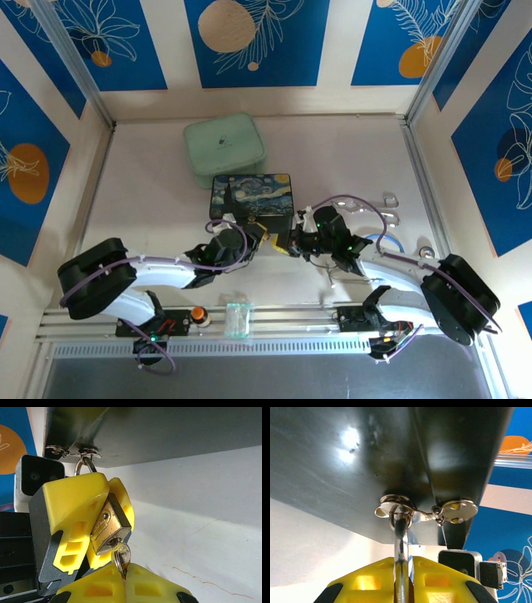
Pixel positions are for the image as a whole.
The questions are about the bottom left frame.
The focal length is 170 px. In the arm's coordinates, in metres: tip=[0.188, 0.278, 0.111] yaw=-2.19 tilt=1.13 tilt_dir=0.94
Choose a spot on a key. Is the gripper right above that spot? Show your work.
Key: pixel (121, 557)
Where the gripper would land: (240, 531)
Offset right in the picture ≈ 0.001 m
Offset up in the picture ≈ 0.012 m (as if seen from straight overhead; perspective puts the point's pixel below the landing spot)
Picture right, in the arm's axes = (cos(yaw), sin(yaw)) = (cos(-2.19), sin(-2.19)) = (-0.580, -0.814)
Picture up, in the arm's axes = (-sin(yaw), cos(yaw)) = (0.814, -0.580)
Move = offset right × picture right + offset up × picture up = 0.001 × (-0.580, -0.814) + 0.012 × (0.814, -0.580) = (0.009, -0.008) m
New position = tip + move = (0.188, 0.278) + (0.009, -0.008) = (0.197, 0.270) m
Length of the move = √(0.009² + (-0.008)²) = 0.012 m
Lined up (within 0.02 m)? 0.012 < 0.02, so yes
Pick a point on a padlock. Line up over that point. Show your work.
Padlock: pixel (108, 528)
Where the gripper would land: (240, 531)
Offset right in the picture ≈ -0.011 m
Offset up in the picture ≈ 0.023 m
Picture right, in the arm's axes = (cos(yaw), sin(yaw)) = (cos(-2.19), sin(-2.19)) = (-0.580, -0.814)
Picture up, in the arm's axes = (-sin(yaw), cos(yaw)) = (0.814, -0.580)
Move = offset right × picture right + offset up × picture up = -0.011 × (-0.580, -0.814) + 0.023 × (0.814, -0.580) = (0.025, -0.004) m
New position = tip + move = (0.188, 0.278) + (0.025, -0.004) = (0.213, 0.274) m
Length of the move = √(0.025² + (-0.004)²) = 0.025 m
Lined up to begin with (within 0.02 m)? 0.025 ≥ 0.02, so no
